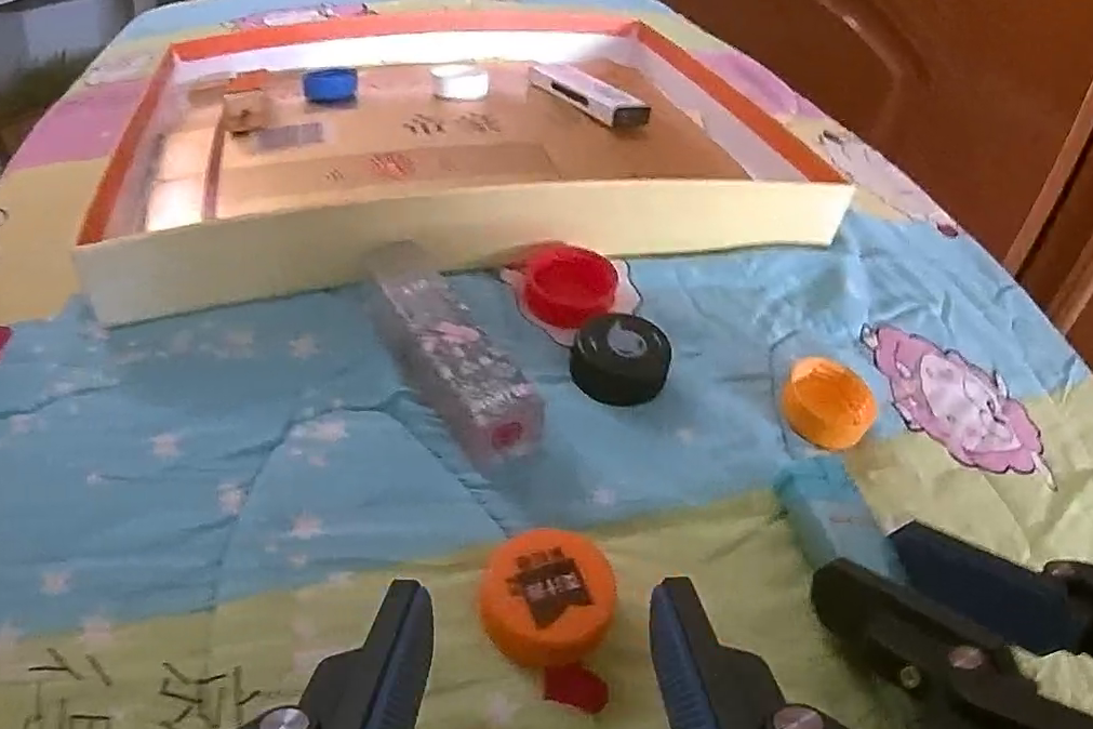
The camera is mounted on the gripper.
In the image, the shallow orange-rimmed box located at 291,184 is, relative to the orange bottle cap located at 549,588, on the left.
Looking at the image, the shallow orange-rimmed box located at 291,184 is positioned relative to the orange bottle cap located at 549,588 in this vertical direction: up.
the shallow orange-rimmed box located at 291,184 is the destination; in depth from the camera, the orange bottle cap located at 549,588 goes farther
